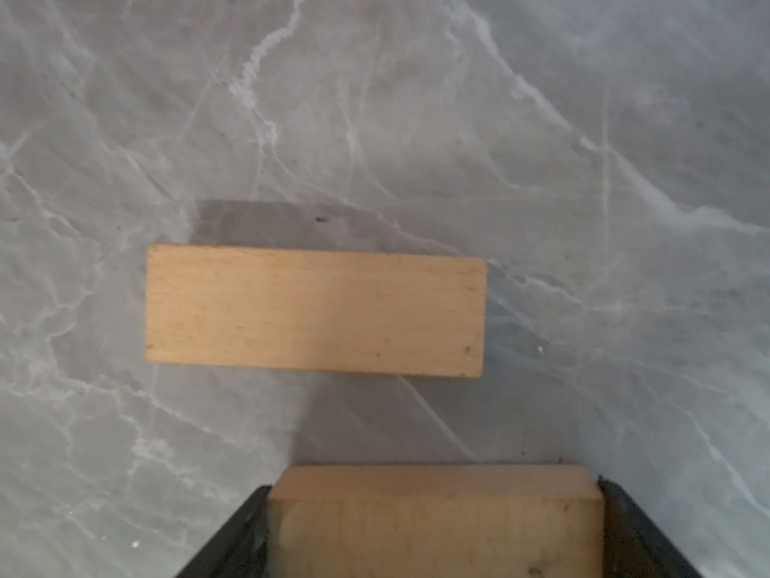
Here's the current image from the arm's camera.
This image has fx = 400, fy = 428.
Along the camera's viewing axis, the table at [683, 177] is 4.0 inches out.
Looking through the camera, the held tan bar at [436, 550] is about 3.4 inches away.
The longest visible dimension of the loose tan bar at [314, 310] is 2.9 inches.
